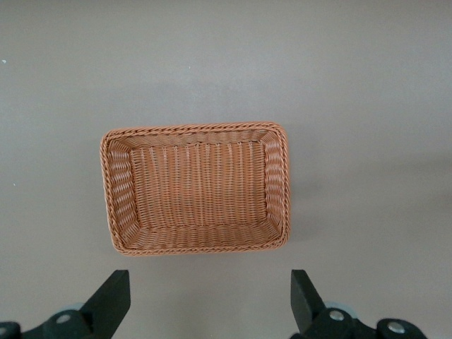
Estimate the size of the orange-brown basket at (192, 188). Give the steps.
Physical size: about 33.8 cm
Opposite edges: (105, 192), (289, 184)
Apparent size = sqrt((289 - 105)^2 + (192 - 184)^2) = 184 px
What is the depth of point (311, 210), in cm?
57.7
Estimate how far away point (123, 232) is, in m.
0.529
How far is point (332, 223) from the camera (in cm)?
58.2
